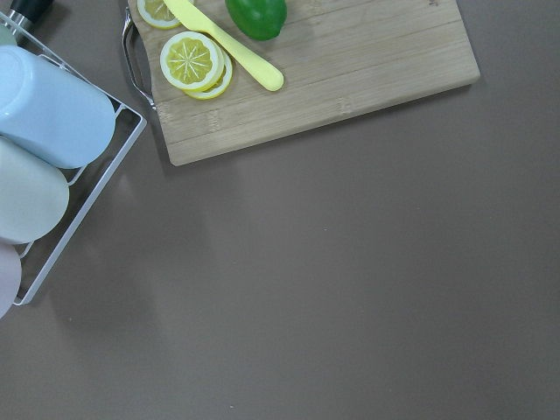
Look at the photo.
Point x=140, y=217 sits 16.6 in from the camera.
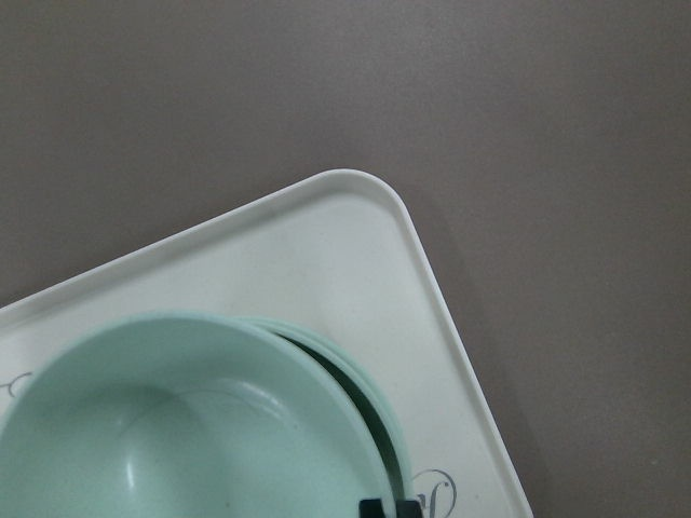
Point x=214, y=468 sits 8.4 in from the camera.
